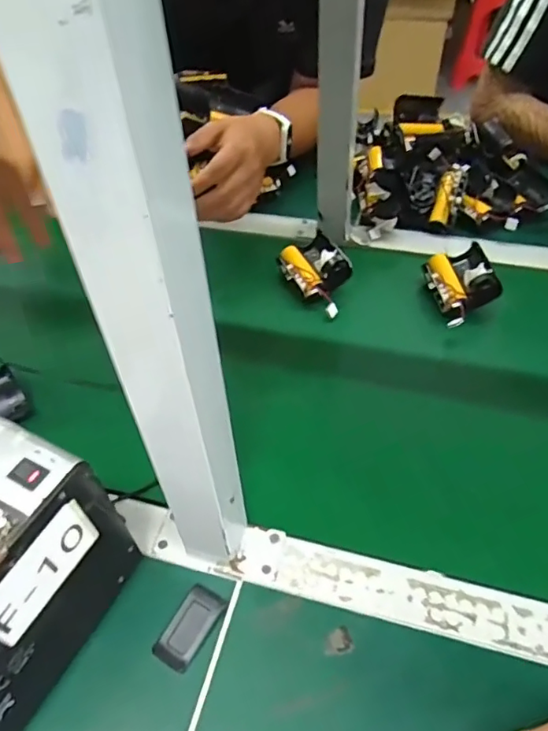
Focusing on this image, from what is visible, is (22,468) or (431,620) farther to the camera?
(431,620)

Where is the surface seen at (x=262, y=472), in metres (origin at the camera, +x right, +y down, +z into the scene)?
(-0.011, 0.104, 0.523)

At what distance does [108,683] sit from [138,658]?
24mm

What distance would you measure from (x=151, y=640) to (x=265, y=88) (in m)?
0.795

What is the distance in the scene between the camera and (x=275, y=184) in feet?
2.453

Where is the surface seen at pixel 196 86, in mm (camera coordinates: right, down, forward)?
(-115, -412, 789)

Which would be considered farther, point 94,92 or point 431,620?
point 431,620

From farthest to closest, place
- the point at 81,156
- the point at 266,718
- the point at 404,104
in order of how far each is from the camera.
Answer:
the point at 404,104 → the point at 266,718 → the point at 81,156

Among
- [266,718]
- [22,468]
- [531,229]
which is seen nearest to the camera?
[22,468]

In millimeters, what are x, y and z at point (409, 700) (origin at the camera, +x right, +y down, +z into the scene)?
(89, 219, 350)

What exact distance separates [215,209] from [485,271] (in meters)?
0.300

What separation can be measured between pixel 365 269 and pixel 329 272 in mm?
86

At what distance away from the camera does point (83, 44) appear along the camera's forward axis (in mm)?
148

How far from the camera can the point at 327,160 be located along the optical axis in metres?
0.610

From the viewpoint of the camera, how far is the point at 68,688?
1.183 feet

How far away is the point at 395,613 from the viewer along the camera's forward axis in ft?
1.259

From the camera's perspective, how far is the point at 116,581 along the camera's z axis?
0.392 m

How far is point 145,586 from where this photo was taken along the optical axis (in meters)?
0.400

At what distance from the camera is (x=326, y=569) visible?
1.338 ft

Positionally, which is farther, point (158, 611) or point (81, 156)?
point (158, 611)

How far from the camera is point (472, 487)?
0.521 meters

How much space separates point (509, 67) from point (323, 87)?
381 mm

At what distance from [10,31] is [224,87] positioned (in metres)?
0.685
